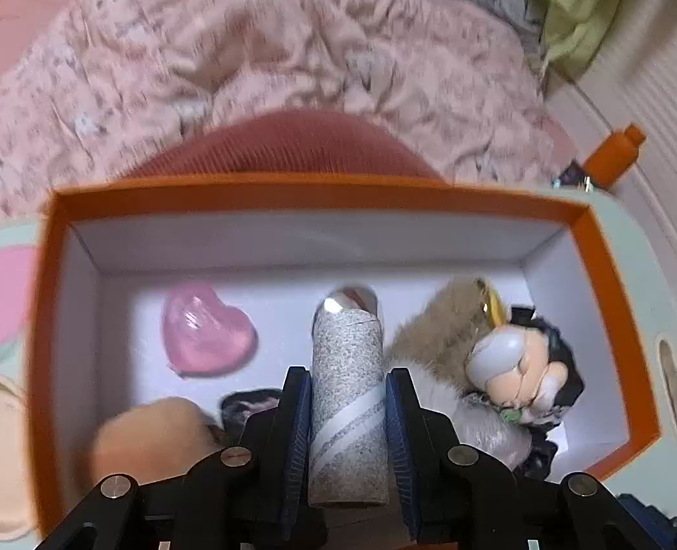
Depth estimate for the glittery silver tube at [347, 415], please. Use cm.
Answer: Maybe 10.2 cm.
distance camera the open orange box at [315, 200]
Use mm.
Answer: Somewhere near 144 mm.
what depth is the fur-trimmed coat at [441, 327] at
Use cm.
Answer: That's 15.5 cm.
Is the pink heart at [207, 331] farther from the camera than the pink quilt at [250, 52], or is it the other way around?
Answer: My answer is the pink quilt.
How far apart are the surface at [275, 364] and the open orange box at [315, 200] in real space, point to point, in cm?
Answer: That's roughly 7.4 cm.
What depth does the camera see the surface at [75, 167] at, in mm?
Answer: 403 mm, roughly.
